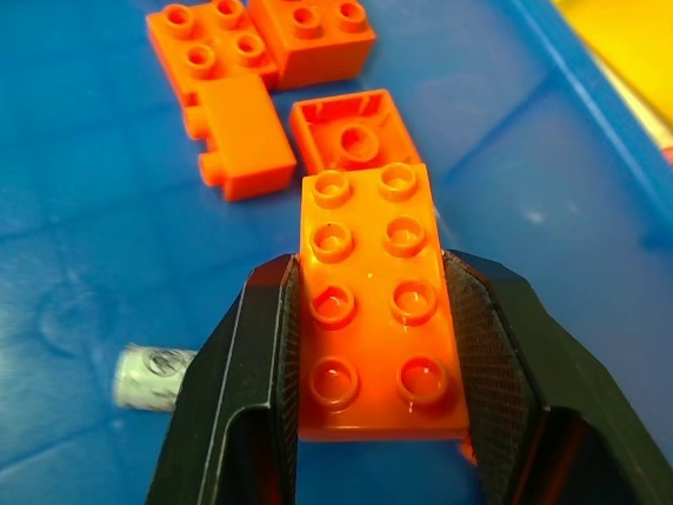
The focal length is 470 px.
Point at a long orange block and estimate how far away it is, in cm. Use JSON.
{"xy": [248, 160], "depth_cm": 12.4}
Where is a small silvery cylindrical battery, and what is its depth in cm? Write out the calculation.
Position in the image: (150, 373)
Opposite edges: (150, 408), (157, 347)
Size in pixels = √((157 - 150)² + (408 - 347)²) = 61 px
True size ≈ 1.4 cm
Depth = focal length × true size / size in pixels = 470 × 1.4 / 61 = 10.8 cm
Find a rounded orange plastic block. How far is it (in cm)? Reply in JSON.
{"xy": [379, 364], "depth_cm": 8.8}
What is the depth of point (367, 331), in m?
0.09
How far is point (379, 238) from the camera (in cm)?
10.4
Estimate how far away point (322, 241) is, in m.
0.11
